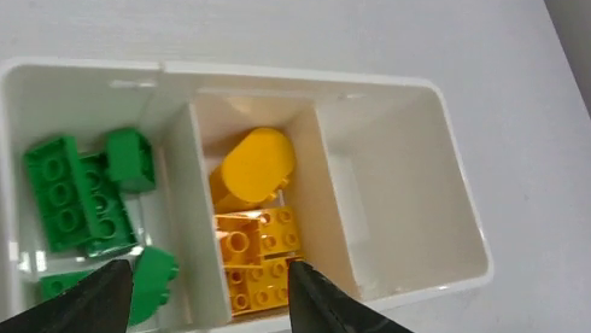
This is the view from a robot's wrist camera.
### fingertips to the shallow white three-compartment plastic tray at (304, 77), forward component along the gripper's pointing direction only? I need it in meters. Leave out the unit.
0.156

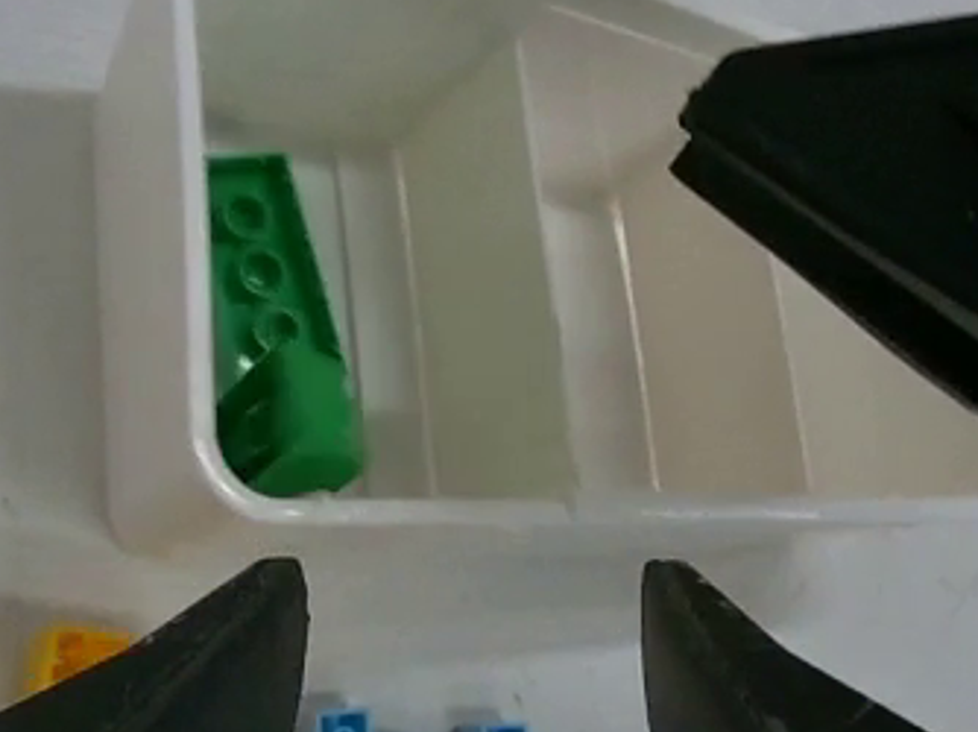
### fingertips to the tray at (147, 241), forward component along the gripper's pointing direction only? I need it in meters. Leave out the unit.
0.098

